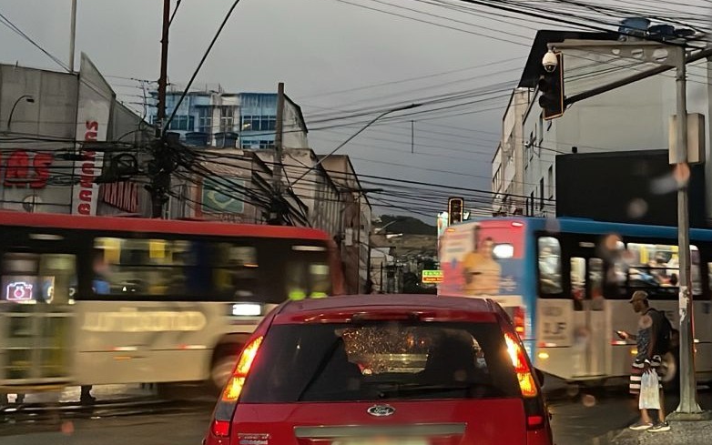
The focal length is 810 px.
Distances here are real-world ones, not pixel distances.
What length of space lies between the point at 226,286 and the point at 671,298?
8.27m

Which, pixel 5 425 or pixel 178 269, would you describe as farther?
pixel 178 269

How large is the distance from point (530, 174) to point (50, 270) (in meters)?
38.4

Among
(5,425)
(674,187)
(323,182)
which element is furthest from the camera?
(323,182)

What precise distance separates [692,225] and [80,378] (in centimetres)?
2471

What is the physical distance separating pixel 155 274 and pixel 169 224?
0.86m

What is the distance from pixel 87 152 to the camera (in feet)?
86.0

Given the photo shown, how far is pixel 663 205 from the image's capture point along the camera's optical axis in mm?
32575

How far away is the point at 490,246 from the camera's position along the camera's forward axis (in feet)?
47.6

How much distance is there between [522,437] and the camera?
353 centimetres

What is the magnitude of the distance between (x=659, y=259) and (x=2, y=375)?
11518 millimetres

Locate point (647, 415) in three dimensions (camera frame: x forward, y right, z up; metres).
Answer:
(10.66, 3.83, -2.53)

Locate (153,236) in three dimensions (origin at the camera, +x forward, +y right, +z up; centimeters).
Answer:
(1308, -327, -22)

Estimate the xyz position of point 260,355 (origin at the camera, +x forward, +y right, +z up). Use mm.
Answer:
(3785, -446, -622)

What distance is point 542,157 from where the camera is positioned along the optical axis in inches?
1617

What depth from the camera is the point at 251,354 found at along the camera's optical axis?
3.85 m

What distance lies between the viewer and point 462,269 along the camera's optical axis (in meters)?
15.0

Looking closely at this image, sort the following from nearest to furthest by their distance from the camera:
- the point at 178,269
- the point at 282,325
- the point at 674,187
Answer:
1. the point at 282,325
2. the point at 178,269
3. the point at 674,187

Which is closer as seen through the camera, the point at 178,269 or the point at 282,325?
the point at 282,325

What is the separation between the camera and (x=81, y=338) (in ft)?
40.2

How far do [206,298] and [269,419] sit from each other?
10007mm

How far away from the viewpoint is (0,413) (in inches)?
475

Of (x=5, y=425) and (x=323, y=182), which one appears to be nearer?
(x=5, y=425)
